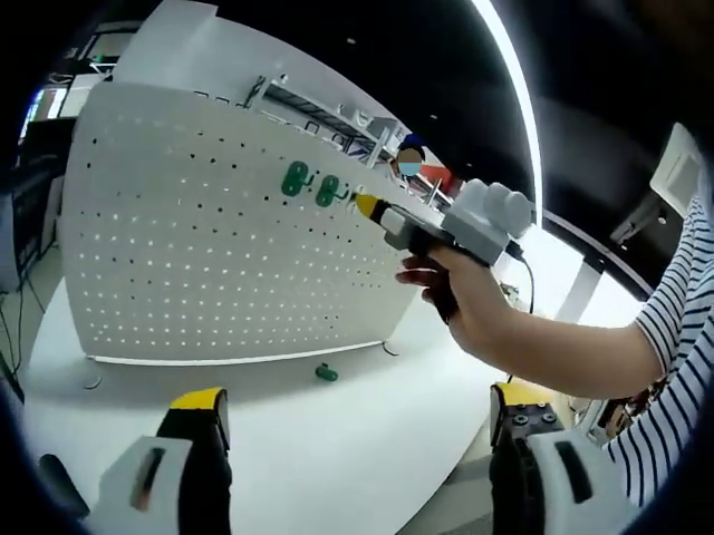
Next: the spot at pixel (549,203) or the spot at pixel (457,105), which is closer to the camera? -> the spot at pixel (457,105)
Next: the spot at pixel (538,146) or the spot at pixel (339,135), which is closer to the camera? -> the spot at pixel (538,146)
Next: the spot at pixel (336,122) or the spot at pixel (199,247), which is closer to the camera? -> the spot at pixel (199,247)
